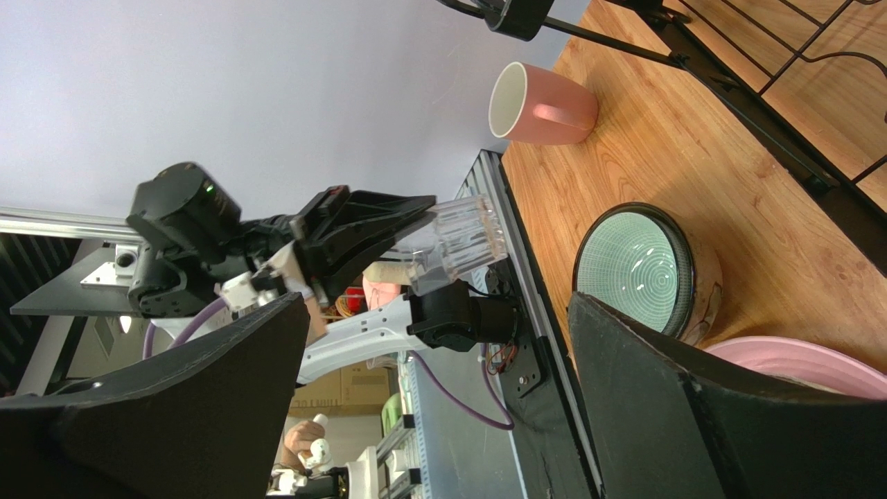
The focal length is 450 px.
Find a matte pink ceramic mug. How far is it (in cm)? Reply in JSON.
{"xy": [543, 106], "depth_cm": 46.2}
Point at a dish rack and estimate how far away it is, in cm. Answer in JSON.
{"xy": [814, 177], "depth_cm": 23.5}
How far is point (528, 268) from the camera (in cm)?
62.4
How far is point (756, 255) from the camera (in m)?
0.33
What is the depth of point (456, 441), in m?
0.78
